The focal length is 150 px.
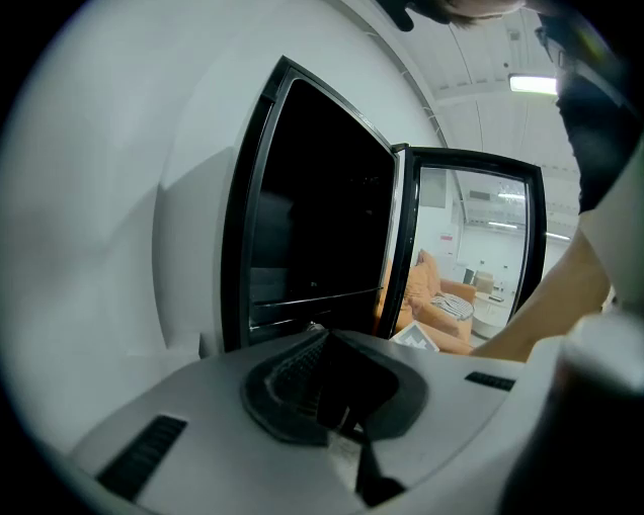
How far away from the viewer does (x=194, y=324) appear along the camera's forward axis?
0.400 meters

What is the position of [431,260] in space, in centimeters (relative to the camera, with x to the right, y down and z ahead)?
(122.2, 3.8, 148.2)

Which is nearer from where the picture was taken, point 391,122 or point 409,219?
point 409,219

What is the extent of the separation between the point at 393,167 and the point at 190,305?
0.725 metres

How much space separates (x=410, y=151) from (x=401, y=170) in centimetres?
5.7

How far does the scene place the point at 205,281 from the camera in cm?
41.4

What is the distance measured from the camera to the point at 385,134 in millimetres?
857

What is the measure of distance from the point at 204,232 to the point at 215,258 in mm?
88

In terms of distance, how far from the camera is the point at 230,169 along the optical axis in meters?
0.404

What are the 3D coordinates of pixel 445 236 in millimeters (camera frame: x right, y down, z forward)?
(1778, -303, 1840)

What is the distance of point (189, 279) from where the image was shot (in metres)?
0.384

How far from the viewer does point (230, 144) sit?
1.251ft

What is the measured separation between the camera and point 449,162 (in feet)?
0.904

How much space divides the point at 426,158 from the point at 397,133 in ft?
3.494

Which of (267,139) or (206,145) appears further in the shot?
(206,145)

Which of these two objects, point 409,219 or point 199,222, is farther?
point 199,222

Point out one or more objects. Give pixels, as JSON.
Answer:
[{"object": "glass door", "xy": [475, 253]}]

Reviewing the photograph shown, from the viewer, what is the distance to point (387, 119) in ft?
2.810
